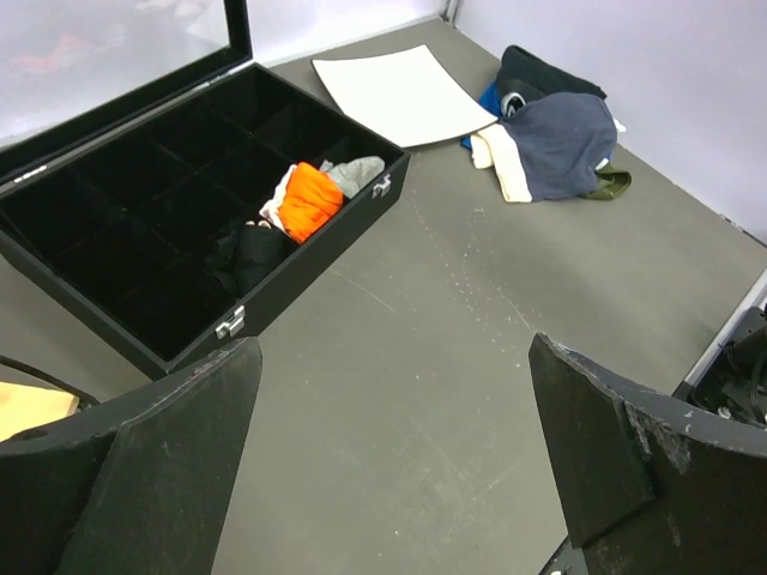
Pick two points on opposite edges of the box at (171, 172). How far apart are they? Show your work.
Physical span ≈ 33.3 cm
Opposite edges: (61, 69), (300, 294)
Apparent span = √((300 - 61)² + (294 - 69)²) = 328 px
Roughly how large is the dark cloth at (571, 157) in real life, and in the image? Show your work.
Physical span ≈ 15.2 cm
Opposite edges: (547, 96), (586, 193)
Apparent span = √((586 - 547)² + (193 - 96)²) = 105 px
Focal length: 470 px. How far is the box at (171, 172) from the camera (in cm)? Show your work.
Distance from the camera = focal length × physical span / apparent span = 470 × 33.3 / 328 = 47.7 cm
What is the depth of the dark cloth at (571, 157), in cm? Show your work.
Distance from the camera = focal length × physical span / apparent span = 470 × 15.2 / 105 = 68.0 cm
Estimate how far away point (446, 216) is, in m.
0.598
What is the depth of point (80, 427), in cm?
7.8
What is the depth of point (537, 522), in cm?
40.8
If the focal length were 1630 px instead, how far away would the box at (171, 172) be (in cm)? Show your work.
Distance from the camera = focal length × physical span / apparent span = 1630 × 33.3 / 328 = 165.5 cm
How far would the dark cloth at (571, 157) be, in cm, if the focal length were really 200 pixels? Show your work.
Distance from the camera = focal length × physical span / apparent span = 200 × 15.2 / 105 = 29.0 cm
